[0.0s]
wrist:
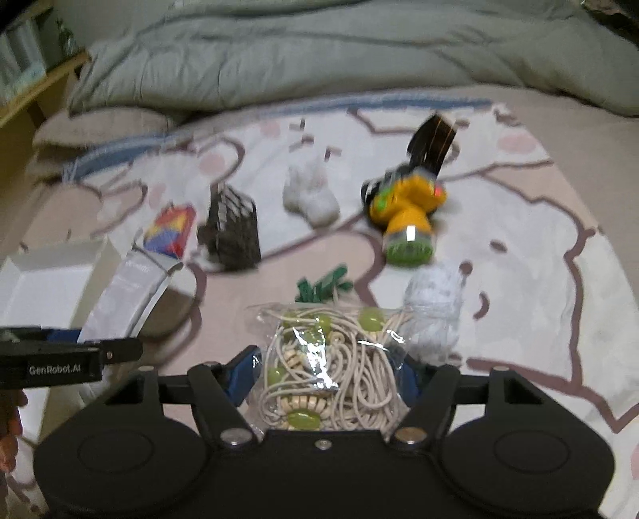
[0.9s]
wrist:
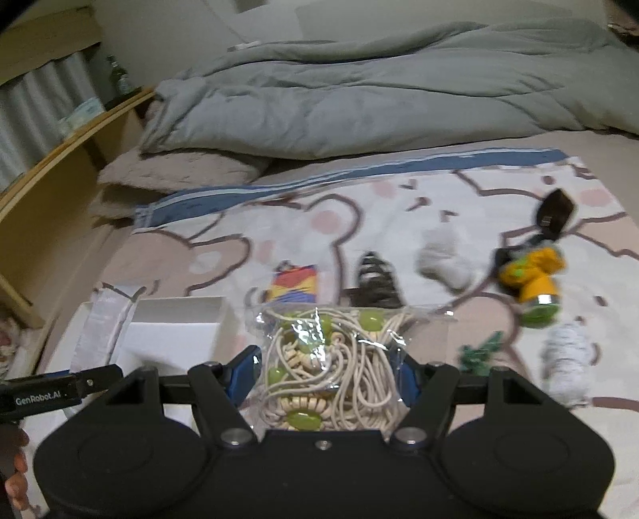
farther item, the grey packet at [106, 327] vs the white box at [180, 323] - the white box
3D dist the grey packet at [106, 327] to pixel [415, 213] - 399 mm
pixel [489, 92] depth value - 502 mm
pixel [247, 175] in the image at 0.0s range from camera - 375 mm
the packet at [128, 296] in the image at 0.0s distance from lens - 204 mm
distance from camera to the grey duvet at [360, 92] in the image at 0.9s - 590 mm
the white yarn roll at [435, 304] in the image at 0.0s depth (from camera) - 201 mm
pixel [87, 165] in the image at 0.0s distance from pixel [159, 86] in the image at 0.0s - 243 mm
